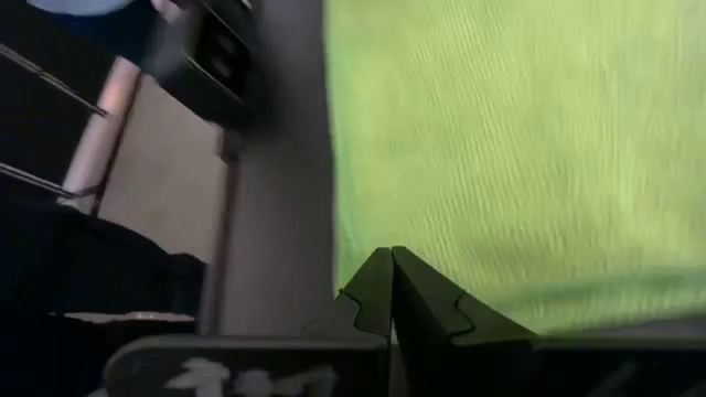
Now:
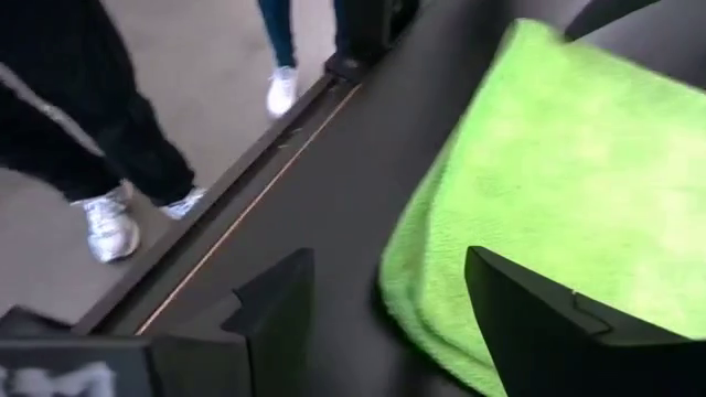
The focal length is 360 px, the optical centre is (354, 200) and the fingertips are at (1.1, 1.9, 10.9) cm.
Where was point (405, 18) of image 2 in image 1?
[241, 72]
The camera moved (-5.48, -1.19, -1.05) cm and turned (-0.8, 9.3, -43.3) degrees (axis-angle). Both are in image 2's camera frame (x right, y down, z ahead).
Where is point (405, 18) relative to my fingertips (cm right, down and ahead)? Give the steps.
In image 1: (241, 72)
Lens distortion: small
With the camera's turn undone = (241, 72) rotated by (0.8, -9.3, 43.3) degrees = (308, -5)
Shift in x = 308 - 405 = -97 px
Pixels from centre = 308 - 354 = -46 px
Depth = (focal length * move right - pixels from centre * move ahead) / shift = (360 * (-5.48) - (-46) * (-1.05)) / (-97) = (-1972.8 - 48.3) / (-97) = -2021.1 / (-97) = 20.8 cm
Right of the camera = (x - centre x) * depth / focal length = (405 - 354) * 20.8 / 360 = 2.9 cm
Down from the camera = (y - centre y) * depth / focal length = (18 - 200) * 20.8 / 360 = -10.5 cm
Offset = (right, down, depth) - fingertips = (2.9, -10.5, 20.8) - (1.1, 1.9, 10.9) = (1.8, -12.4, 9.9) cm
Would closing now pinch that exact spot? no
